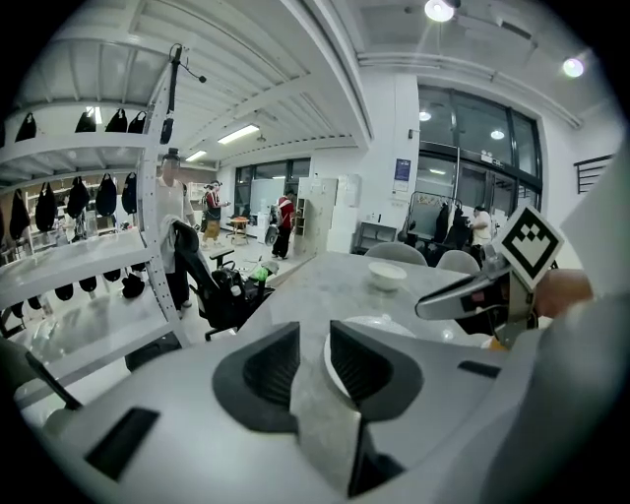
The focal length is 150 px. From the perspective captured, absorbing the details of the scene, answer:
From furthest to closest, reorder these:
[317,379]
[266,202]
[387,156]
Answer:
[266,202], [387,156], [317,379]

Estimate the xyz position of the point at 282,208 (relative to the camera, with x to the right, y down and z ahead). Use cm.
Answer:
(-66.7, -82.4, 279.0)

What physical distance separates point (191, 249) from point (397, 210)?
327.2 cm

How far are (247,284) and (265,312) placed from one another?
1148 mm

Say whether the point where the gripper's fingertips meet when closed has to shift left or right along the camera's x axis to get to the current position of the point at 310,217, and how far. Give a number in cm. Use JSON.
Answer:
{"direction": "left", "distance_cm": 13.5}

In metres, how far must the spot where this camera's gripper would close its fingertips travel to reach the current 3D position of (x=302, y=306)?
0.172

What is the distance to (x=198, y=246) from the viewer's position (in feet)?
2.157

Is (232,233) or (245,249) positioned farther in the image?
(232,233)

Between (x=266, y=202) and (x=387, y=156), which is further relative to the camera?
(x=266, y=202)

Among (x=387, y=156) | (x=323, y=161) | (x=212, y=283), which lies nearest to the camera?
(x=212, y=283)

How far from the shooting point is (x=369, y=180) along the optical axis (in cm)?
292.1

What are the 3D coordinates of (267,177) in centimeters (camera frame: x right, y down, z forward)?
(-153.5, -228.3, 425.9)

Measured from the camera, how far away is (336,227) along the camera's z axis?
2.976 m

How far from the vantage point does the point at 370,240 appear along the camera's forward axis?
10.147 ft

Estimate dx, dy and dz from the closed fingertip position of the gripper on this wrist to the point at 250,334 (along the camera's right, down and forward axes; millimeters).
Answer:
(-104, 69, 79)

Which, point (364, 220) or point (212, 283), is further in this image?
point (364, 220)

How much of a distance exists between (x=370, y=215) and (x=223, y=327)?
10.227 ft

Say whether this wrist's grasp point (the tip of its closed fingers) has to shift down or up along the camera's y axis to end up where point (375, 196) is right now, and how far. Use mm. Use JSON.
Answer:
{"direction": "up", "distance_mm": 1206}

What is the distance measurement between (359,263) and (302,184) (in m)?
3.068

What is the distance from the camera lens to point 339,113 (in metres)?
1.688

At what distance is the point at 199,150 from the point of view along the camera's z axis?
10.454 feet

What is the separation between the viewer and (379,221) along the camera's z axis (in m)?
2.990

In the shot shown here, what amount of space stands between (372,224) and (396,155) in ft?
5.193

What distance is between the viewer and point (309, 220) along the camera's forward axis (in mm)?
3246

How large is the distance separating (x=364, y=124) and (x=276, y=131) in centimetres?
193.3

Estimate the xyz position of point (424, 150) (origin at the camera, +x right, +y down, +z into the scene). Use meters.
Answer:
(2.351, -2.182, 2.433)

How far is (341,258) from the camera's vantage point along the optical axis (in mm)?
566
